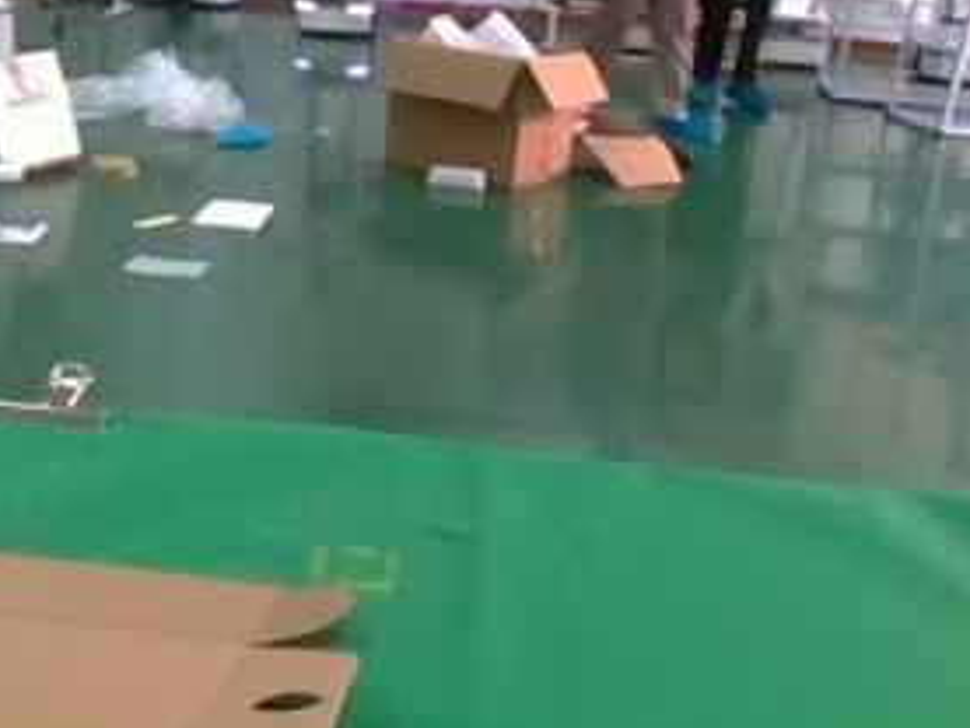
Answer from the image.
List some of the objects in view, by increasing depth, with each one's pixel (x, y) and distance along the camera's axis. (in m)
white paper sheet: [232, 215], 3.888 m
small cardboard piece: [513, 120], 4.201 m
small cardboard piece: [628, 159], 4.435 m
clear plastic bag: [169, 96], 4.845 m

